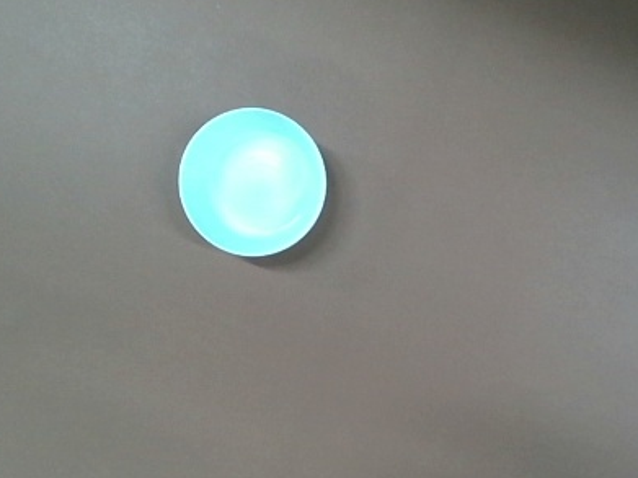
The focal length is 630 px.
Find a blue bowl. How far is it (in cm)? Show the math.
Position in the image: (250, 181)
Edge pixels: (252, 108), (252, 256)
Apparent size = 256 - 108 = 148 px
Actual size ≈ 12.4 cm
Depth = focal length × actual size / apparent size = 630 × 12.4 / 148 = 52.8 cm
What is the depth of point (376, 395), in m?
0.57
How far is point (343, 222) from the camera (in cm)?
55.9
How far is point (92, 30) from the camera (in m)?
0.54
